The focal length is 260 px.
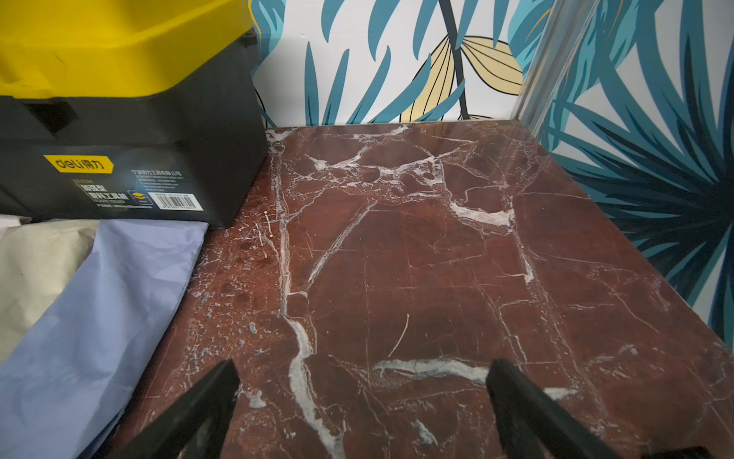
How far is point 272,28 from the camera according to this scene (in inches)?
13.75

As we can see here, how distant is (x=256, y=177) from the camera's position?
1.043 feet

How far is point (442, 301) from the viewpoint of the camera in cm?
21.0

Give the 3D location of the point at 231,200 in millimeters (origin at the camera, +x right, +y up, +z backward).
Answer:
(-131, 24, -261)

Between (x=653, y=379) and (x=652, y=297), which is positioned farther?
(x=652, y=297)

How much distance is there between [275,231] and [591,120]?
1.360ft

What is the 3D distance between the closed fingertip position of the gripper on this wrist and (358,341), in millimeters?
99

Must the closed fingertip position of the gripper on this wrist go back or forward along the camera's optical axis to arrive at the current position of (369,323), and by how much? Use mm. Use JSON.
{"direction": "forward", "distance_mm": 104}

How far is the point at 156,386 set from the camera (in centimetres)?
17.5

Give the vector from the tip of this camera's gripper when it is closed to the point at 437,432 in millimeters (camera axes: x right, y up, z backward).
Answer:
(46, -66, -60)

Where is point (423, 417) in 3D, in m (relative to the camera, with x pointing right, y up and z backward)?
(0.039, -0.111, -0.160)

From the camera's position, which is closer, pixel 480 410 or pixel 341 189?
pixel 480 410

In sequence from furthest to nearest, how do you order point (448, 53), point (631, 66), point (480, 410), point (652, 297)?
1. point (448, 53)
2. point (631, 66)
3. point (652, 297)
4. point (480, 410)

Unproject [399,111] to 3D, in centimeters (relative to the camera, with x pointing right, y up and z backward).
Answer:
(6.4, 17.8, -43.0)

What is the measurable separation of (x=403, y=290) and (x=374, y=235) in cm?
6.1

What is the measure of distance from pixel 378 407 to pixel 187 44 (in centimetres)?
25.0

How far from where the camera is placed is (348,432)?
0.156 m

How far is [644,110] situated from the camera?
271 mm

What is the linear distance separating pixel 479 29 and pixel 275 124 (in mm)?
334

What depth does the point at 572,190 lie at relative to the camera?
0.970ft

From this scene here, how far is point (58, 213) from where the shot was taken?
262mm

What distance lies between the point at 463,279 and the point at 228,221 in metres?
0.228

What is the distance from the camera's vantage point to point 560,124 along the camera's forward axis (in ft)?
1.257

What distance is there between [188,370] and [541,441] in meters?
0.207

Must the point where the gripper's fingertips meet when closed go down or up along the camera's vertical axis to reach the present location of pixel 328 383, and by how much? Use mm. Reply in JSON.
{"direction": "down", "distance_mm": 48}

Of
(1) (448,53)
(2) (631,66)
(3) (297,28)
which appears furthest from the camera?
(1) (448,53)
